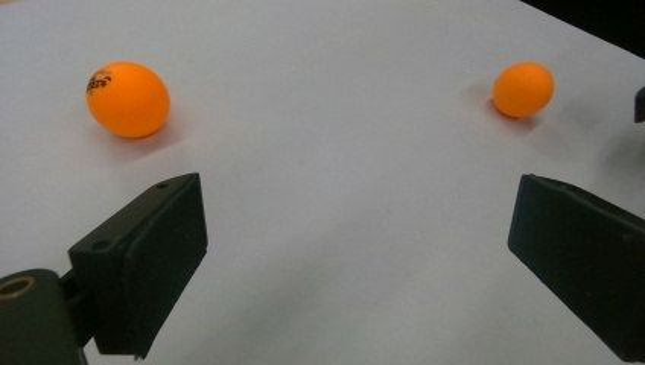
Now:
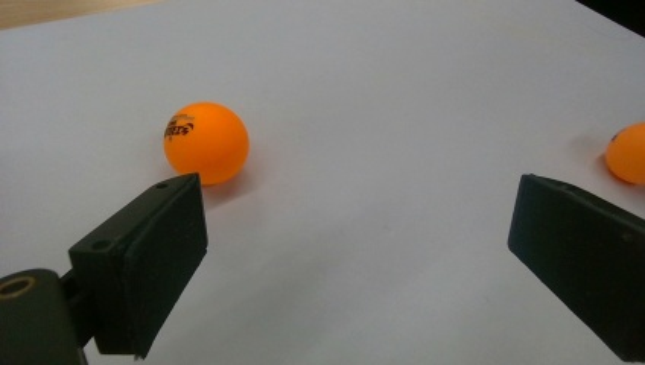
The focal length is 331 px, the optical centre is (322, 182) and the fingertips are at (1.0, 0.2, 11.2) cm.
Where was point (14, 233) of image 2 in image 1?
out of view
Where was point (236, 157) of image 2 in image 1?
[158, 112]
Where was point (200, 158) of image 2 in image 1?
[123, 113]
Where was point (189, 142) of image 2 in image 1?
[109, 94]
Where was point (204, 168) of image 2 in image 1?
[128, 121]
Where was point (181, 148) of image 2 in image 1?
[103, 102]
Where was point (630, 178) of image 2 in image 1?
[515, 114]
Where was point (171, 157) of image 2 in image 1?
[94, 110]
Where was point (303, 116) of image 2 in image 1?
[225, 81]
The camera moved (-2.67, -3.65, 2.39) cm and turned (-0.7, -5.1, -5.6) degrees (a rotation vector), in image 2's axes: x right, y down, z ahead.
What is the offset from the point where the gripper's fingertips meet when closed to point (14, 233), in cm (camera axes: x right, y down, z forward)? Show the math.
In image 1: out of view, so can't triangulate
Estimated depth ≈ 14.7 cm
Right of the camera = (x - centre x) · depth / focal length = (14 - 322) · 14.7 / 331 = -13.7 cm
Down from the camera = (y - centre y) · depth / focal length = (233 - 182) · 14.7 / 331 = 2.3 cm
From the fingertips = (right, down, depth) - fingertips = (-13.7, 2.3, 14.7) - (1.0, 0.2, 11.2) = (-14.7, 2.1, 3.5) cm
Between the fingers? no
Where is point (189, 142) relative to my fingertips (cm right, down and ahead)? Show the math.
In image 1: (109, 94)
Lens distortion: small
With the camera's turn undone = (109, 94) rotated by (0.7, 5.1, 5.6) degrees = (157, 76)
Disparity in y = 76 - 142 = -66 px
Pixels from centre = 76 - 182 = -106 px
Depth = (focal length · move down - pixels from centre · move ahead) / disparity = (331 · (-3.65) - (-106) · 2.39) / (-66) = (-1208.15 - (-253.34)) / (-66) = -954.81 / (-66) = 14.5 cm
Right of the camera = (x - centre x) · depth / focal length = (189 - 322) · 14.5 / 331 = -5.8 cm
Down from the camera = (y - centre y) · depth / focal length = (142 - 182) · 14.5 / 331 = -1.8 cm
From the fingertips = (right, down, depth) - fingertips = (-5.8, -1.8, 14.5) - (1.0, 0.2, 11.2) = (-6.8, -2.0, 3.3) cm
Between the fingers? no
